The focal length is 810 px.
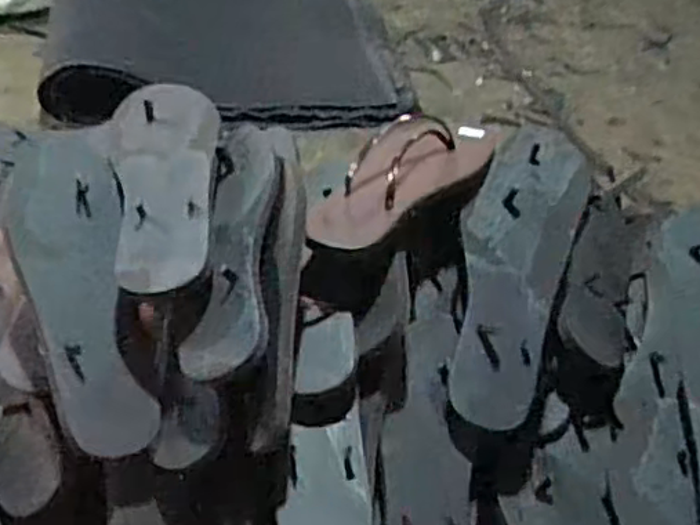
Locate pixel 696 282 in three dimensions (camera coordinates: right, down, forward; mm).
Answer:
(337, 19, 789)

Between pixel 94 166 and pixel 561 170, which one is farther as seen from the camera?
pixel 561 170

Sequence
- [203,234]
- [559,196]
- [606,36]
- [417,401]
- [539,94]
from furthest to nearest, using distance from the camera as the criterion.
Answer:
[606,36] > [539,94] > [559,196] > [417,401] > [203,234]

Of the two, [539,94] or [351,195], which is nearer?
[351,195]

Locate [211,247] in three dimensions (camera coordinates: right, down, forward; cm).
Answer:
(-10.8, -1.1, 63.2)

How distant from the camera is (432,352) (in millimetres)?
702

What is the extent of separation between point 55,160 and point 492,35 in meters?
1.08

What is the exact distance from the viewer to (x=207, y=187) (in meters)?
0.64

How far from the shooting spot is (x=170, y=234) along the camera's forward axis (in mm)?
608

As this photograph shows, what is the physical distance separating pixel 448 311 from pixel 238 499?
24.3 centimetres

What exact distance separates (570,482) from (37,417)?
45.8 cm

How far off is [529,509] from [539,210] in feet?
0.88

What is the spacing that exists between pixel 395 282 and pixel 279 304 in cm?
12.2

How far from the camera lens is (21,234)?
60.4 cm

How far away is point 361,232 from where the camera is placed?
26.58 inches

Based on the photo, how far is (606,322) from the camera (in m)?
0.78

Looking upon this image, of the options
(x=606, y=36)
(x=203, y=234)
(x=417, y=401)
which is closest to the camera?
(x=203, y=234)

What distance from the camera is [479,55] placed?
143.3 centimetres

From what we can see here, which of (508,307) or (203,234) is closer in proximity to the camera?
(203,234)

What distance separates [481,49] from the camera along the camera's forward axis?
1468mm

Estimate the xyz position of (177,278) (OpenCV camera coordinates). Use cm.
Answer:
(-12.6, 1.2, 58.5)

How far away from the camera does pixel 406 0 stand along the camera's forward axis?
156.1 centimetres

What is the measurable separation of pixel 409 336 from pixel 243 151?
215 millimetres
